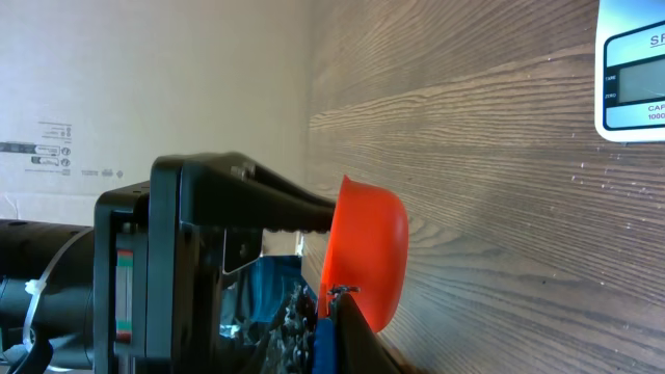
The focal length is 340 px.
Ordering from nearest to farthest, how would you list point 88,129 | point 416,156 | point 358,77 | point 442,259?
point 442,259 → point 416,156 → point 358,77 → point 88,129

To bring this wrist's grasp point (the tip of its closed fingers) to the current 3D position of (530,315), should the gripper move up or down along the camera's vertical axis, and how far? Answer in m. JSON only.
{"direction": "down", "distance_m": 0.070}

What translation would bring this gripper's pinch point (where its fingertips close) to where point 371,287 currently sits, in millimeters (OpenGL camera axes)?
(14, 0, -19)

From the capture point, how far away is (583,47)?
237 mm

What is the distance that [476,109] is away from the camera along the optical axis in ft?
1.091

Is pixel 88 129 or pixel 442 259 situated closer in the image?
pixel 442 259

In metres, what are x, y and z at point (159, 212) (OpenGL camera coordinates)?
(-0.054, -0.009, -0.106)

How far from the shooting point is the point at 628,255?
0.209 meters

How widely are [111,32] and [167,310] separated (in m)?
0.812

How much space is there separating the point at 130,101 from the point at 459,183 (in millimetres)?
721

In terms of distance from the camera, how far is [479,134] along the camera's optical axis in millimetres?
327

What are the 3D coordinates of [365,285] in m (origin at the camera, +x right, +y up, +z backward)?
(0.012, -0.034, -0.114)

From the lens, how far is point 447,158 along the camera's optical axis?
37.1 centimetres

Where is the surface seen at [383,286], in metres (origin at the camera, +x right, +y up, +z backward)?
(0.019, -0.034, -0.115)

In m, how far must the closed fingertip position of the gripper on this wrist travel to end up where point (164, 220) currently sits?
0.058

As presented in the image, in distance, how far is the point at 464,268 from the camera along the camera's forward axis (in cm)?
34.1

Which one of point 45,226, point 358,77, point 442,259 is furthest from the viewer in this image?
point 358,77

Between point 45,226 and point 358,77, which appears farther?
point 358,77

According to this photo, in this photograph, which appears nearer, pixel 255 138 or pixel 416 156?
pixel 416 156

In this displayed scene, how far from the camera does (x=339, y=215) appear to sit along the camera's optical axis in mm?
121

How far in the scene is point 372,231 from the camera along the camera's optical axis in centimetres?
11.8

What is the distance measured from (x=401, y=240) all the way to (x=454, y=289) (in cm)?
27.2

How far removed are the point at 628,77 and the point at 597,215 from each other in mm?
89

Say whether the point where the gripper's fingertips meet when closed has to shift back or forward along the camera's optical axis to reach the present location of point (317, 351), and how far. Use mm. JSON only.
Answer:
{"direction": "back", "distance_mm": 28}

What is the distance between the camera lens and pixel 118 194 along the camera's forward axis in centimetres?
10.8

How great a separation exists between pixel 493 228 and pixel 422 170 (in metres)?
0.124

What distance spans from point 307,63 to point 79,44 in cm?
49.6
